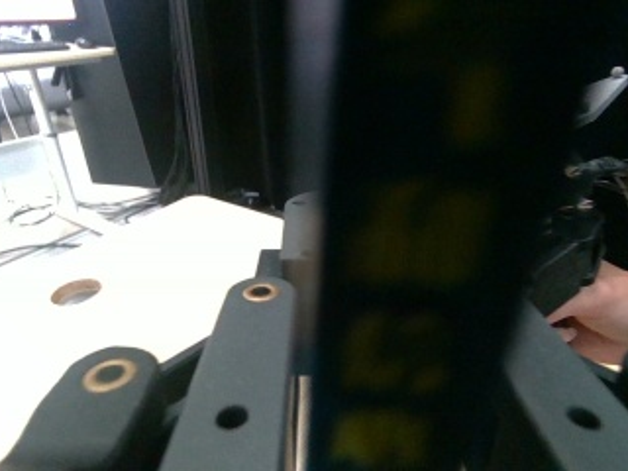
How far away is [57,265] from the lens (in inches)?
19.65

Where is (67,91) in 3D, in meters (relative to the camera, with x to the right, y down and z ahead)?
(-1.043, -0.611, 1.816)

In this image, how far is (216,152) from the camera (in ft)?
5.28

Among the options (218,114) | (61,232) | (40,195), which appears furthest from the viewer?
(40,195)

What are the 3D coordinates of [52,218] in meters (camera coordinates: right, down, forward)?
(-1.222, -0.078, 2.005)

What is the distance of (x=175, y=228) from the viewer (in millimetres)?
576

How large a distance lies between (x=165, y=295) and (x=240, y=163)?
1288mm

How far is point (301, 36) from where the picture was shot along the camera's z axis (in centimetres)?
137.2

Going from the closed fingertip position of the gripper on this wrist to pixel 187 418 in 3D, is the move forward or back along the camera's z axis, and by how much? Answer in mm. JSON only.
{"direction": "back", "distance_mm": 57}

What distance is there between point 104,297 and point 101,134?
1641mm

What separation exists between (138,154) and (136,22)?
0.51 meters

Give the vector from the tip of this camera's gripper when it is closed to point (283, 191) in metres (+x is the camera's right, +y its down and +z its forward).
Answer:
(-0.127, -0.170, 1.588)

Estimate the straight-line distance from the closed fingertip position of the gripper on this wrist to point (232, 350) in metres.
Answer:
0.05

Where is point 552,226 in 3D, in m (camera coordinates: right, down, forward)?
(0.121, -0.004, 0.212)

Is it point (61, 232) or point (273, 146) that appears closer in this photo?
point (273, 146)

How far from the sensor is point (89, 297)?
0.45m

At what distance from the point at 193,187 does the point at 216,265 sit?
4.597 feet

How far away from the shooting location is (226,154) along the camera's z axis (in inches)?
65.09

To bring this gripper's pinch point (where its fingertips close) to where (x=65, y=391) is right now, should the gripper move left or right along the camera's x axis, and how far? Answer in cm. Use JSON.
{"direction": "left", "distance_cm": 4.0}

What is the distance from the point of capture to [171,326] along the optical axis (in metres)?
0.40

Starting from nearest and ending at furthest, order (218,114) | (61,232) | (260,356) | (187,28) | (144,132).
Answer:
1. (260,356)
2. (187,28)
3. (218,114)
4. (144,132)
5. (61,232)

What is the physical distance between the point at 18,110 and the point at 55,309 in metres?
2.56

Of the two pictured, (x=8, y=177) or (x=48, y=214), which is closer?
(x=8, y=177)

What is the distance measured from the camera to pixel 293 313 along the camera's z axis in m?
0.07

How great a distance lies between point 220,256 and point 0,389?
24.2 cm

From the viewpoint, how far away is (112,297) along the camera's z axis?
0.45 m

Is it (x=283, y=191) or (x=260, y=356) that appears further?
(x=283, y=191)
